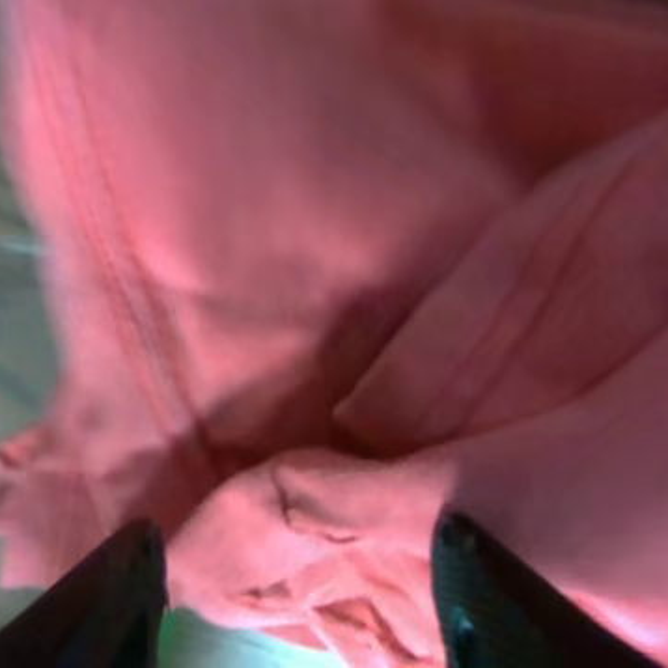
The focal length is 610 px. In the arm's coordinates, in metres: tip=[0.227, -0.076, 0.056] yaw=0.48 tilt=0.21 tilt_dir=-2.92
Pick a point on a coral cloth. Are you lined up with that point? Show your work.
Coral cloth: pixel (467, 265)
Going straight down, the gripper lands at: (321, 457)
Gap right in the picture ≈ 0.024 m
Gap up in the picture ≈ 0.037 m
Picture right, in the arm's axes = (cos(yaw), sin(yaw)) = (cos(0.48), sin(0.48)) = (0.887, 0.462)
Picture up, in the arm's axes = (-sin(yaw), cos(yaw)) = (-0.462, 0.887)
Move = gap right × picture right + gap up × picture up = 0.024 × (0.887, 0.462) + 0.037 × (-0.462, 0.887) = (0.004, 0.044) m
New position = tip + move = (0.227, -0.076) + (0.004, 0.044) = (0.231, -0.032) m
Distance to move = √(0.004² + 0.044²) = 0.044 m
Lined up (within 0.02 m)? 0.044 ≥ 0.02, so no
